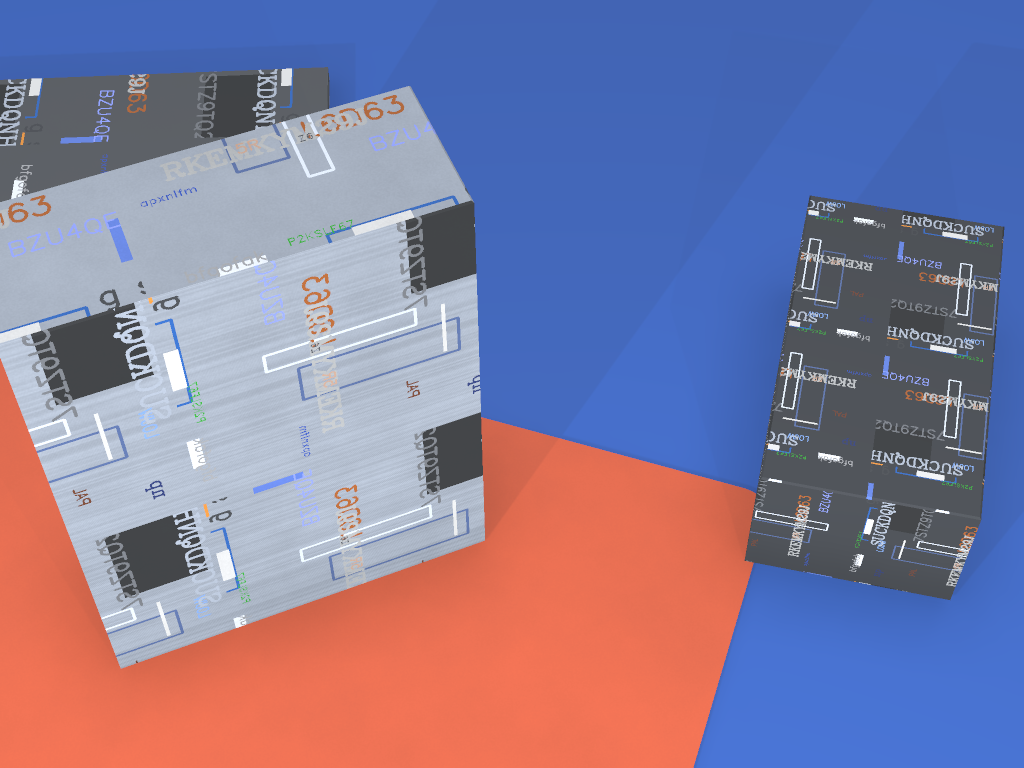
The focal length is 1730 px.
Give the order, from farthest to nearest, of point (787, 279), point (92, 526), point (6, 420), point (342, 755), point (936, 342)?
point (787, 279)
point (6, 420)
point (936, 342)
point (342, 755)
point (92, 526)

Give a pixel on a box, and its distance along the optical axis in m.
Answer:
(881,399), 0.737 m

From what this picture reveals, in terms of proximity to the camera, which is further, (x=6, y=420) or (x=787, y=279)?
(x=787, y=279)

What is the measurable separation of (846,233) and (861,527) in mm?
148

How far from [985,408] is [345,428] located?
273mm

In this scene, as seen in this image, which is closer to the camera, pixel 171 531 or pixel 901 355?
pixel 171 531

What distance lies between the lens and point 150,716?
28.37 inches

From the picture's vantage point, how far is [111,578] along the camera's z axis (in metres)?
0.681

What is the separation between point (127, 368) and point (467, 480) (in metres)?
0.183

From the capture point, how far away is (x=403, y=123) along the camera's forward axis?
620 millimetres

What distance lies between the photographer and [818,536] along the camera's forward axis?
2.415ft

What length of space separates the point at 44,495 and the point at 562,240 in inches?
11.23

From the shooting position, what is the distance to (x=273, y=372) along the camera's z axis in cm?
62.4

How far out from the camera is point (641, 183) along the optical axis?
0.907 m

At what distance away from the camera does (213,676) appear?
73.2 centimetres

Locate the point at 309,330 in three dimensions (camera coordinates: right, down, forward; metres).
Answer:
(-0.072, -0.019, 0.615)

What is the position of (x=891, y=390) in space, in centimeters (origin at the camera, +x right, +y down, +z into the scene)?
(16.2, 0.3, 74.0)

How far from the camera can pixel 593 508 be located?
782 mm
